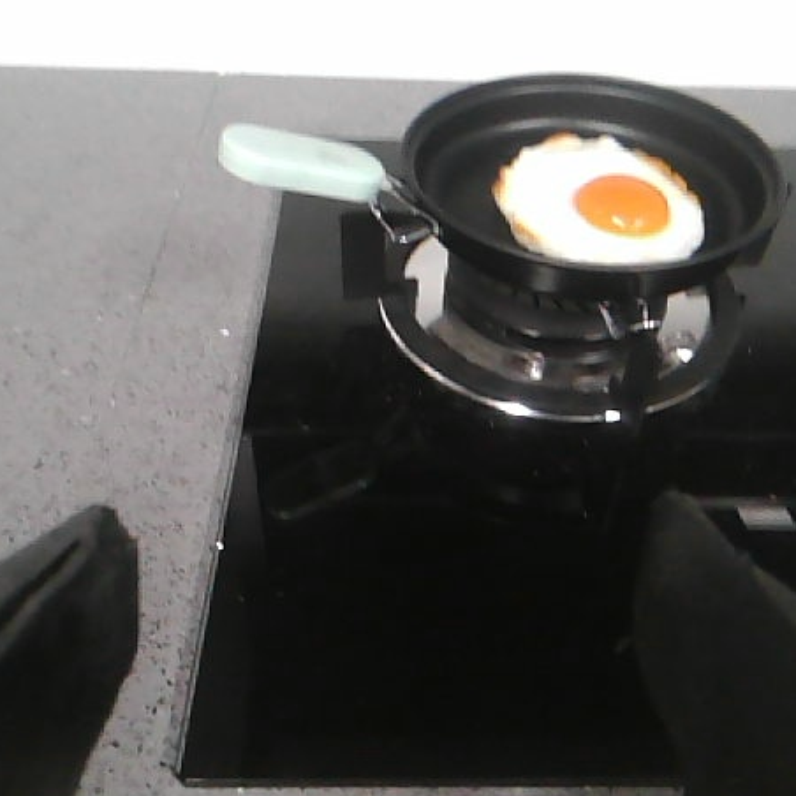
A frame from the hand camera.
Which is the more distant of the black frying pan and the pale green handle? Reply in plain English. -> Measured from the camera, the farther of the black frying pan and the pale green handle is the black frying pan.
Give me a length estimate for the pale green handle. I need it in centimetres. A rough figure will do. Reply in plain English. -> Based on the photo, the length of the pale green handle is estimated at 6 centimeters.
i need the depth for the egg
I need it in centimetres. A rough figure will do. Reply in plain English. -> The egg has a depth from the camera of 37 centimeters.
